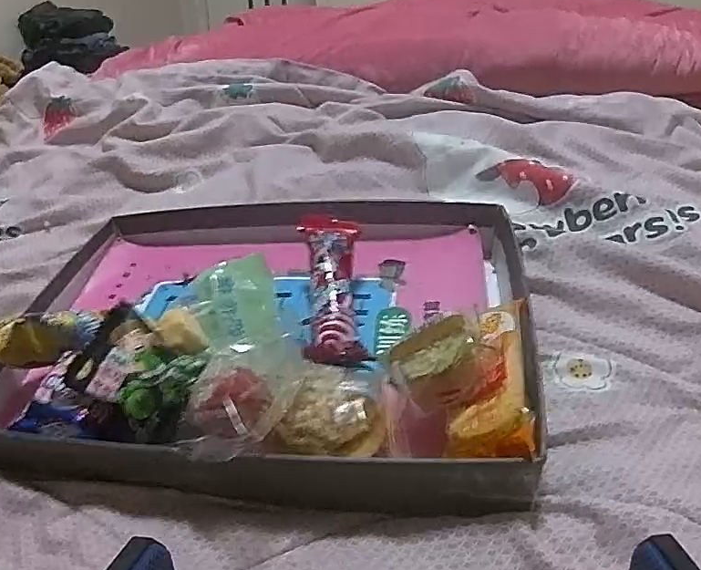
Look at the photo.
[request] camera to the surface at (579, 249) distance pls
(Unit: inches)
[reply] Its depth is about 13.7 inches.
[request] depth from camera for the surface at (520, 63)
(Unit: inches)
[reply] Approximately 27.6 inches.
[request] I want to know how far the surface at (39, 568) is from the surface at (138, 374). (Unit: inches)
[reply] I get 4.0 inches.
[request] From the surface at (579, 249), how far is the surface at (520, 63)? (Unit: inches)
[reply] Roughly 18.1 inches.
